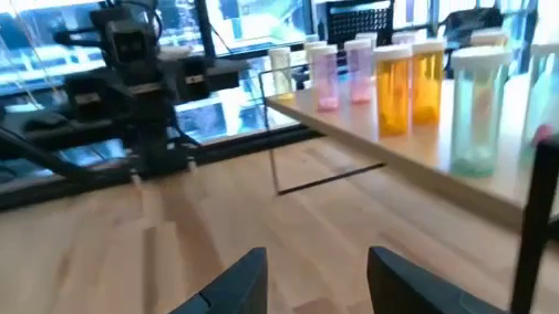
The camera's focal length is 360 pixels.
Counting pixel columns from the left edge, does the yellow bottle at (394, 55) come after the middle column?
1: yes
2: no
Answer:
1
If one arm comes in from the left edge of the photo and another from the right, which arm is farther from the yellow bottle at (394, 55), right or left?
1: left
2: right
Answer:
1
